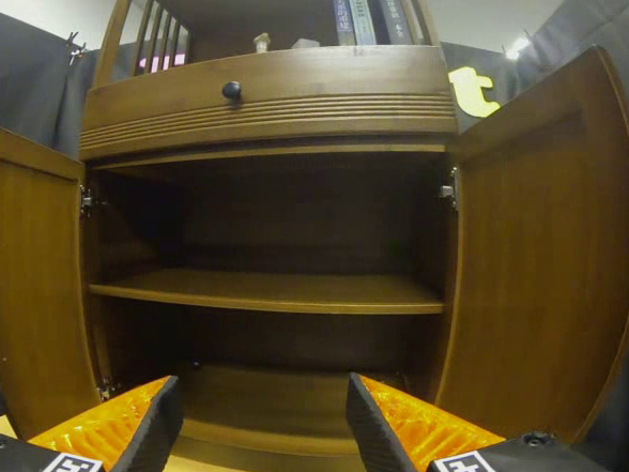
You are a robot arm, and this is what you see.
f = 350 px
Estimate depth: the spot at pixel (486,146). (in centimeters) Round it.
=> 29cm
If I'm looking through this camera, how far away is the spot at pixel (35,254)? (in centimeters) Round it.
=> 34cm
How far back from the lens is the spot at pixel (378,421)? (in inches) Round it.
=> 4in
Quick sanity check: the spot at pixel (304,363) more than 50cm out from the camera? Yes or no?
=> yes
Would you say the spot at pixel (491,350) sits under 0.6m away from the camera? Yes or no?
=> yes
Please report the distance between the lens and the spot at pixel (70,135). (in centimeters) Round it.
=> 100cm
